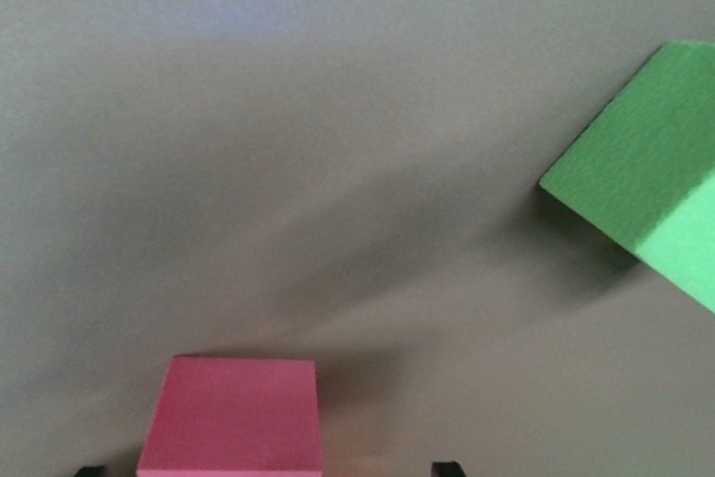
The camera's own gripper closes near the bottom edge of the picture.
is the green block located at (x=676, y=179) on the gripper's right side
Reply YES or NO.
YES
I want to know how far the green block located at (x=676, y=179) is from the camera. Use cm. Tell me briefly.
Depth: 13.9 centimetres.
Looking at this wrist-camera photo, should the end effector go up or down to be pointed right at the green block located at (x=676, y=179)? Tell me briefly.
Up, in the camera frame.
